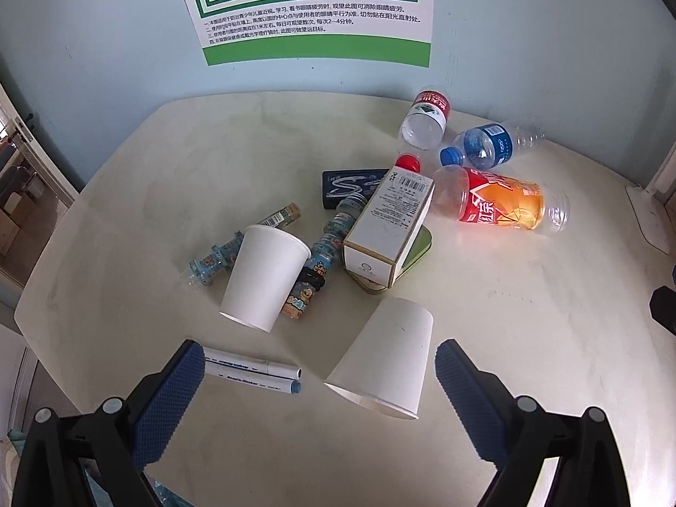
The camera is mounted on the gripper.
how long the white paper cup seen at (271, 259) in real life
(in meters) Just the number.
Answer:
0.089
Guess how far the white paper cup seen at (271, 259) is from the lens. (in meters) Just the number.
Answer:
0.253
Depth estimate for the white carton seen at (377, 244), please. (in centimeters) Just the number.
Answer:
23.0
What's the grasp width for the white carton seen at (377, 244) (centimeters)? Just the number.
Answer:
5.1
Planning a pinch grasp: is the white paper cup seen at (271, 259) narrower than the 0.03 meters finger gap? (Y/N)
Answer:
N
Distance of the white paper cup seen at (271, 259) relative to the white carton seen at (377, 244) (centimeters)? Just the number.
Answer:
9.4
